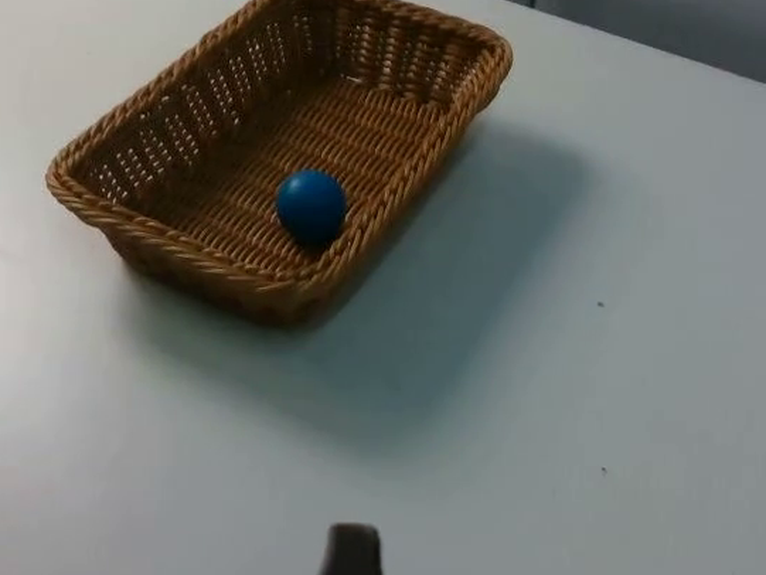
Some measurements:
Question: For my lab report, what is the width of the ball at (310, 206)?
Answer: I'd put it at 4.4 centimeters.

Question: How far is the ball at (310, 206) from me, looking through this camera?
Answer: I'd say 53.5 centimeters.

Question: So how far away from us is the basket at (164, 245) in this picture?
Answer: Looks like 48.2 centimeters.

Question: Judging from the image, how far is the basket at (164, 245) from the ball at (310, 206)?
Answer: It comes to 10.2 centimeters.

